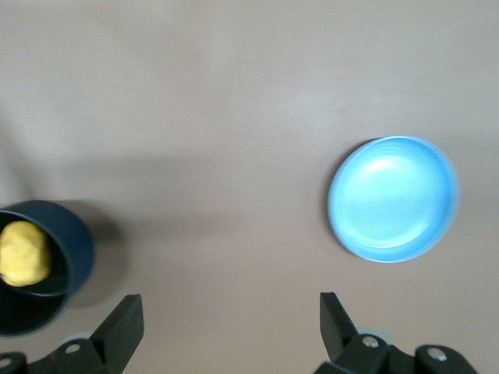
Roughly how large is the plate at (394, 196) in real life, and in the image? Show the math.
Physical span ≈ 20.2 cm
Edge pixels: (328, 199), (458, 199)
Span in the image = 458 - 328 = 130 px
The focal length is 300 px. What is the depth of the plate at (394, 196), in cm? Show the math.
Distance from the camera = focal length · physical span / span in the image = 300 · 20.2 / 130 = 46.6 cm
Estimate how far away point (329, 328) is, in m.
0.130
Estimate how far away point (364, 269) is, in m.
0.499
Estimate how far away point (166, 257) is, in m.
0.472
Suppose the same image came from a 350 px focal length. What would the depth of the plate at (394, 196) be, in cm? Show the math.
Distance from the camera = focal length · physical span / span in the image = 350 · 20.2 / 130 = 54.4 cm
